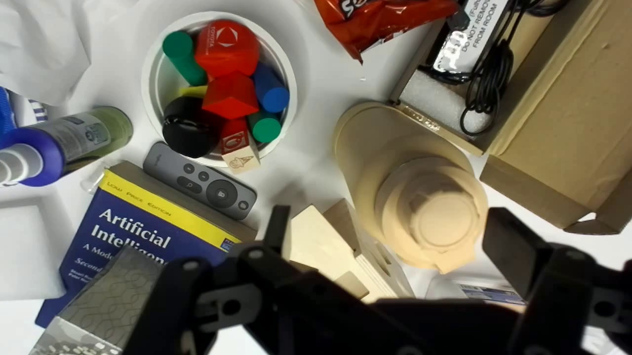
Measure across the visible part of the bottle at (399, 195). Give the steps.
Real size ≈ 8.8 cm
Endpoints: (369, 233), (446, 140)
Size in pixels = √((446 - 369)² + (233 - 140)²) = 121 px
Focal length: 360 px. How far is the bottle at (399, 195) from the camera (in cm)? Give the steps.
Depth = focal length × real size / size in pixels = 360 × 8.8 / 121 = 26.2 cm
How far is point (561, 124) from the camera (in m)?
0.388
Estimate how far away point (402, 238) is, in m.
0.225
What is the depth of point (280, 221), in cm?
13.9
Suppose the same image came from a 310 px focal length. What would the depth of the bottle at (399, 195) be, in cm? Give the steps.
Depth = focal length × real size / size in pixels = 310 × 8.8 / 121 = 22.5 cm
